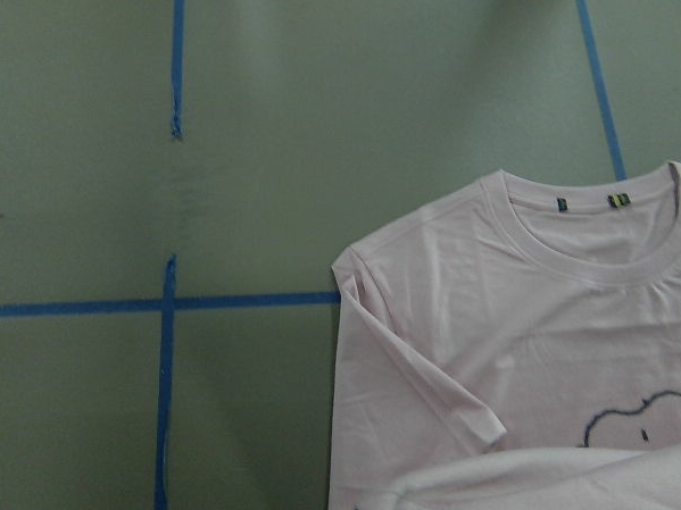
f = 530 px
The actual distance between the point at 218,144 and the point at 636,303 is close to 15.1 inches.
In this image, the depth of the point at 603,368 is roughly 16.7 inches.
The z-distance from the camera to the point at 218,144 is 18.6 inches.
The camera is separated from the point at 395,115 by 19.1 inches.
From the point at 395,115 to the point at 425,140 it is 1.5 inches.
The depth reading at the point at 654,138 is 19.1 inches.
